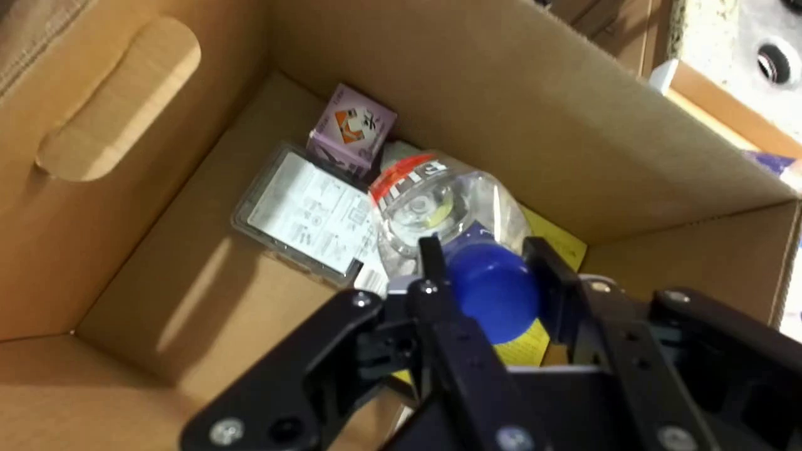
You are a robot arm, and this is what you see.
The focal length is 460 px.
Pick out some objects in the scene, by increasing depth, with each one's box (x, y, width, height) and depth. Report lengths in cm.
clear plastic package: [370, 153, 161, 125], 19.8 cm
cardboard box: [0, 0, 799, 451], 40.2 cm
small purple box: [306, 84, 91, 93], 41.6 cm
clear plastic package: [232, 142, 145, 146], 43.2 cm
yellow book: [395, 205, 192, 178], 44.7 cm
cardboard box: [650, 59, 152, 101], 60.3 cm

